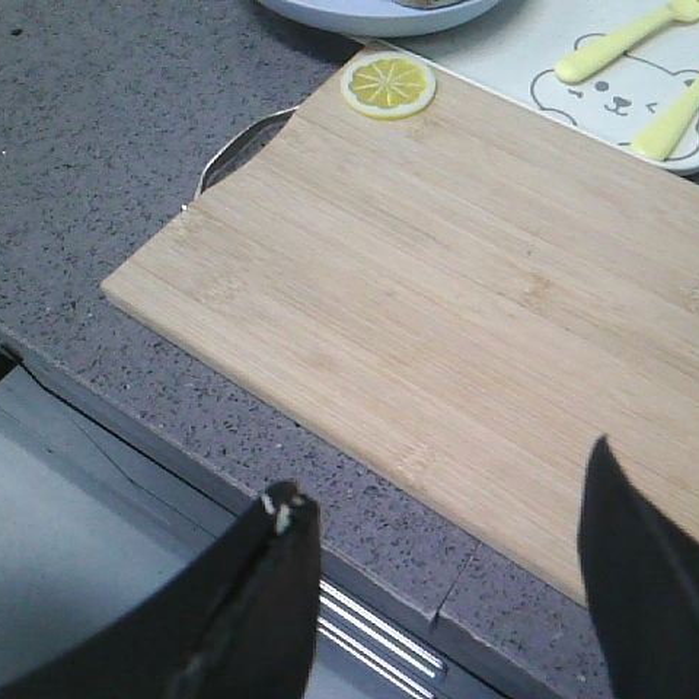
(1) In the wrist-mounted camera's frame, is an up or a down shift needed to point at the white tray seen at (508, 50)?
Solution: Up.
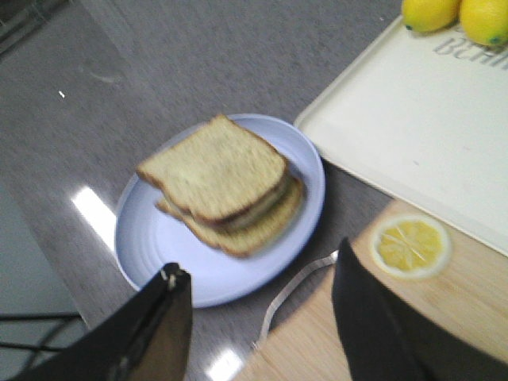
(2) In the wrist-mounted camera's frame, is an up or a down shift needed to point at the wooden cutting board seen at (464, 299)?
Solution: Down.
